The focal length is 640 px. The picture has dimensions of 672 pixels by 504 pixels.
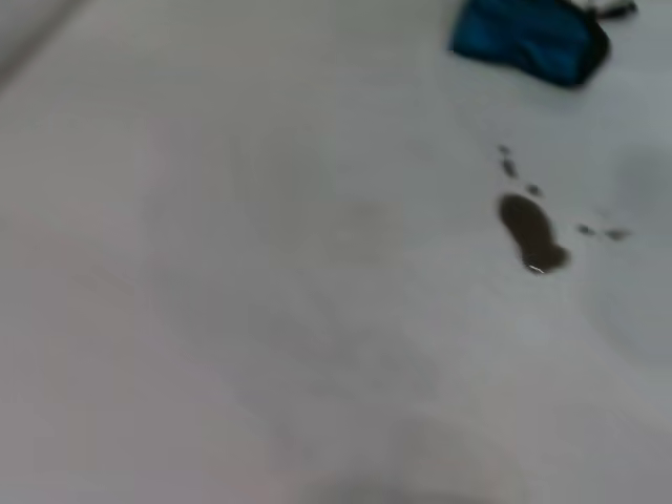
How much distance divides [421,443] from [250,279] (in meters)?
0.134

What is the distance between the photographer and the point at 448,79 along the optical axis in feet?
1.588

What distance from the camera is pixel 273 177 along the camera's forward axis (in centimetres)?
42.1

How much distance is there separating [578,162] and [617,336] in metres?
0.131

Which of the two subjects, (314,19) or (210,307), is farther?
(314,19)

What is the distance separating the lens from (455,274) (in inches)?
15.60

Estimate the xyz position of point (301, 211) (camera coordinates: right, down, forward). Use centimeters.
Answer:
(-1.7, -2.8, 40.8)

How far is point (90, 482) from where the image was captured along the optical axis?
318mm

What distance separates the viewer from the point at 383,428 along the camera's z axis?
346mm

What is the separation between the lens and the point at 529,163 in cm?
44.8

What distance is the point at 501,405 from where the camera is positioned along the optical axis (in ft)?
1.173

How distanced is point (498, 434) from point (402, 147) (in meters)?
0.202

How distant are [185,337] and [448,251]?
170 mm

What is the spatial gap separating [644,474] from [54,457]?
0.308 meters

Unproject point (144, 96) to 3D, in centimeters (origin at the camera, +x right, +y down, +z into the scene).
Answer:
(-12.9, -11.1, 45.1)

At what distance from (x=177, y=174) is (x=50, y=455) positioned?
184mm

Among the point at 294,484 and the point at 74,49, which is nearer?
the point at 294,484

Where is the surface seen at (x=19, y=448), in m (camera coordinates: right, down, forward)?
(-0.154, 0.097, 0.322)

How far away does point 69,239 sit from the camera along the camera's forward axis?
38.4cm

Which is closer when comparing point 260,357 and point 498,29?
point 260,357

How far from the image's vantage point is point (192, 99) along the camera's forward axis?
455 millimetres
